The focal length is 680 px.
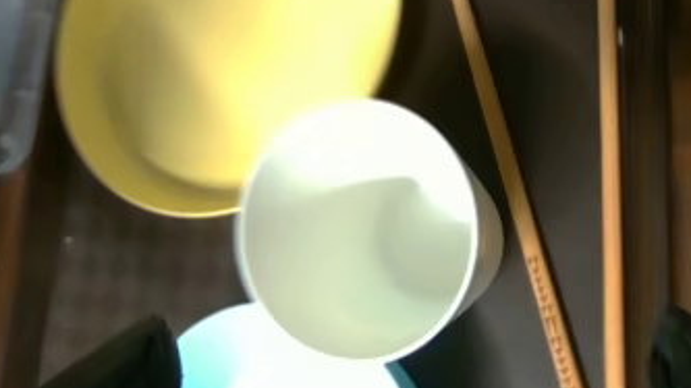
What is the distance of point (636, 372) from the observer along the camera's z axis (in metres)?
0.236

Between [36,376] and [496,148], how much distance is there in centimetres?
25.3

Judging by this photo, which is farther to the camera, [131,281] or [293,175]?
[131,281]

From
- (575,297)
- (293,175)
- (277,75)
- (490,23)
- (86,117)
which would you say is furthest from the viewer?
(86,117)

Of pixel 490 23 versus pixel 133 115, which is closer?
pixel 490 23

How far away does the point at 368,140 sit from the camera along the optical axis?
0.742ft

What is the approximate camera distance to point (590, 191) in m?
0.249

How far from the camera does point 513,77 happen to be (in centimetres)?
26.5

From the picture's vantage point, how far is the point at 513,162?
259mm

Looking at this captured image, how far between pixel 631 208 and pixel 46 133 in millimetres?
294

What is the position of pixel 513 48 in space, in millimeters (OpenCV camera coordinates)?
(69, -59, 267)

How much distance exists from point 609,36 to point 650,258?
0.085 metres

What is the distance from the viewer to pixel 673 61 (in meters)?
0.243

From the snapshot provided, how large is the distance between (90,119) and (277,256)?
16.4 centimetres

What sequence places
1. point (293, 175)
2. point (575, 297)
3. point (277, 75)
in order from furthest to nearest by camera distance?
point (277, 75) > point (575, 297) > point (293, 175)

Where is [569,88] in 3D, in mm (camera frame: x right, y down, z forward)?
(88, -42, 256)

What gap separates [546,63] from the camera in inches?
10.26

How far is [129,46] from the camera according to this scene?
34.8 centimetres

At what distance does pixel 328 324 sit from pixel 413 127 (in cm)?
6.9

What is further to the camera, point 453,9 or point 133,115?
point 133,115

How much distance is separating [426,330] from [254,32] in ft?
0.613

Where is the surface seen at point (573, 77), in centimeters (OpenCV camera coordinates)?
(9.0, -4.6, 25.5)

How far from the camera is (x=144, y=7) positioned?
0.348 meters
